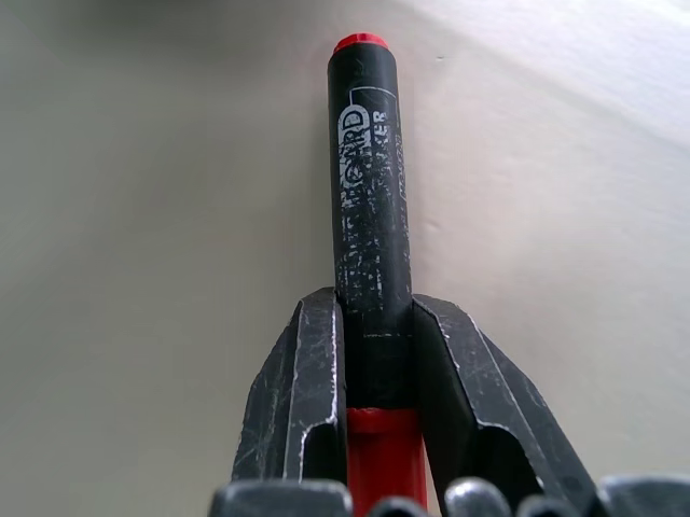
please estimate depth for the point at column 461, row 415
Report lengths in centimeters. 6.1
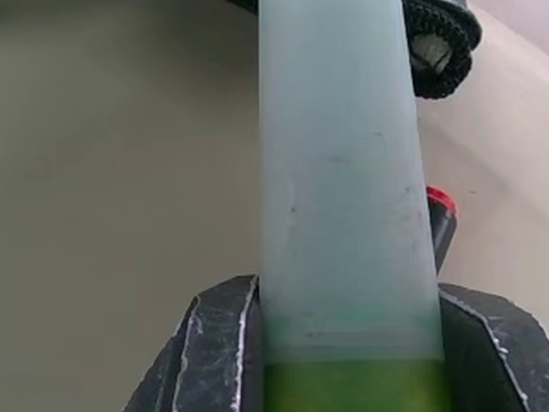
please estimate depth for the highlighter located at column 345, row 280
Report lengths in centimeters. 8.6
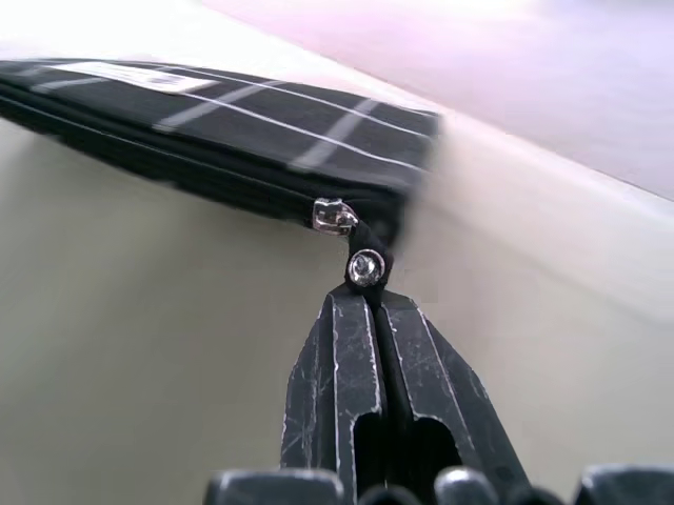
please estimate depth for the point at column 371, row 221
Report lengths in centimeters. 10.0
